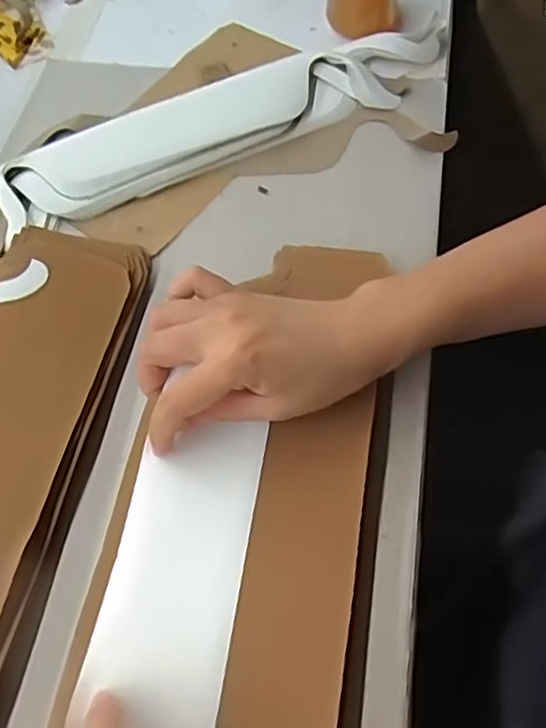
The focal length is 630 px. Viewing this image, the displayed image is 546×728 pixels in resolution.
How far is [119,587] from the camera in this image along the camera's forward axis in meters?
0.354

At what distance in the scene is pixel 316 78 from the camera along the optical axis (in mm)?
501

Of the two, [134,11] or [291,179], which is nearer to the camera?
[291,179]

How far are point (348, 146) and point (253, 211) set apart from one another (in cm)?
9.3

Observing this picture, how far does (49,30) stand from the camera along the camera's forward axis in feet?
1.890

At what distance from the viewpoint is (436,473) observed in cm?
54.6

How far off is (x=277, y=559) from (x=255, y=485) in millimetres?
39

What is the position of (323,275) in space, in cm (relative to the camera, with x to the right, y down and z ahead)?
(3.3, -5.9, 41.5)

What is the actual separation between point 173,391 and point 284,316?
0.235 ft

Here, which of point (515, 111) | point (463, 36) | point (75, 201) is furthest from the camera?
point (515, 111)

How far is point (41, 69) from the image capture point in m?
0.557

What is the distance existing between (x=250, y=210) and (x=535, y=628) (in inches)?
13.74

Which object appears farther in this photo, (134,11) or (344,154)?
(134,11)

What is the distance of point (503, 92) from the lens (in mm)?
721

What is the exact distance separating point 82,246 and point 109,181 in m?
0.070

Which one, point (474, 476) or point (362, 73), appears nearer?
point (362, 73)

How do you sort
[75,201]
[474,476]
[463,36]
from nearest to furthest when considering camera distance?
[75,201], [474,476], [463,36]

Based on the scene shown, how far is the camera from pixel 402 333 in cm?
35.1

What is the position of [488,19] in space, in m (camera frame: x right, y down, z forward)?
(0.221, -0.352, 0.605)

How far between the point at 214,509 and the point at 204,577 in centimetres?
3.4

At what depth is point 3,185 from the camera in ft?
1.582

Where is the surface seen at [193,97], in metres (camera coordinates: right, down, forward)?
(-0.066, -0.221, 0.505)

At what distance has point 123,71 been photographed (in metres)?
0.554
